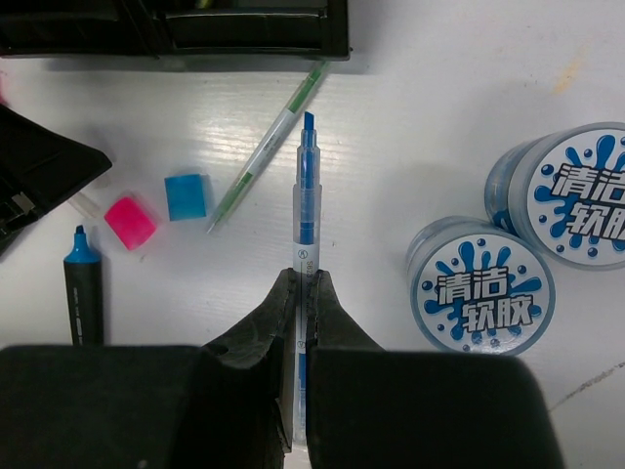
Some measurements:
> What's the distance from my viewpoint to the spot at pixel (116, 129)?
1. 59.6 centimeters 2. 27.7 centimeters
2.
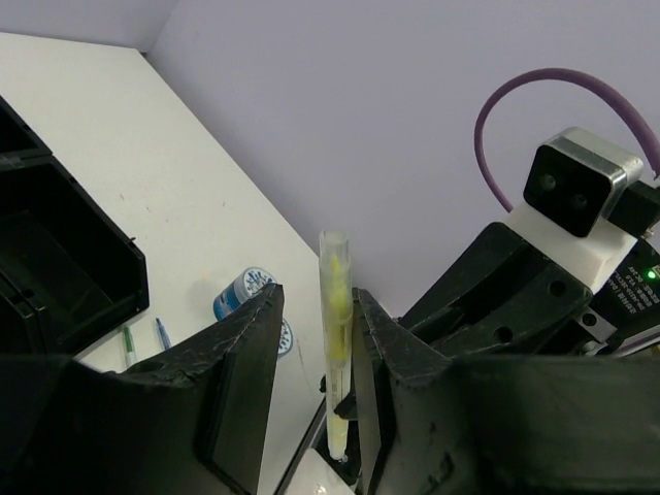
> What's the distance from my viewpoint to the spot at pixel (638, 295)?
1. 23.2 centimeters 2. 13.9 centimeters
1.
